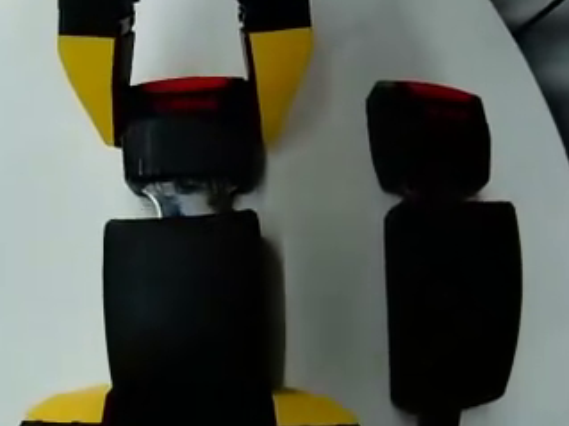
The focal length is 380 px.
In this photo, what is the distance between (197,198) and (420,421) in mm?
123

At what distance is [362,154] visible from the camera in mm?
162

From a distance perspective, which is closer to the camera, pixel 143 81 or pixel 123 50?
pixel 123 50

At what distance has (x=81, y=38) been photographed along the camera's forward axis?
100mm

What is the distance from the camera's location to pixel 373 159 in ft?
0.51

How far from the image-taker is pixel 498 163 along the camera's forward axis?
0.562 ft

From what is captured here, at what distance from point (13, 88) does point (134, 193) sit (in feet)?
0.35

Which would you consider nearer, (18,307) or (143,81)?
(18,307)

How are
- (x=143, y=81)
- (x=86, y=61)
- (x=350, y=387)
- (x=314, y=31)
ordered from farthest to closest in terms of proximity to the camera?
(x=314, y=31) > (x=143, y=81) > (x=350, y=387) > (x=86, y=61)

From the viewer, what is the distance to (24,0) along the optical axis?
0.18 m

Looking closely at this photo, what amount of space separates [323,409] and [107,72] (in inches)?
4.84

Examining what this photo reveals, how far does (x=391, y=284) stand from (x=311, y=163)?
60mm

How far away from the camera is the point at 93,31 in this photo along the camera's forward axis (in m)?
0.10

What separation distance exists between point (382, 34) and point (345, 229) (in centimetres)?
11.5

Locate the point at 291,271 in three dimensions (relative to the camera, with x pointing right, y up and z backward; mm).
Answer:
(3, -22, -142)

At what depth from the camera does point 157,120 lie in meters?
0.13

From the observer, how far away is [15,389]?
0.11m

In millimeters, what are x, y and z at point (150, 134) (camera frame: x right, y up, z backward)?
(-46, 28, -125)

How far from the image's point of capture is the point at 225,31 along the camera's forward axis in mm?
178

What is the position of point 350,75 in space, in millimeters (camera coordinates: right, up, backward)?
(35, 66, -176)

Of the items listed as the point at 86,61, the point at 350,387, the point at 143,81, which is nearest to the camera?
the point at 86,61
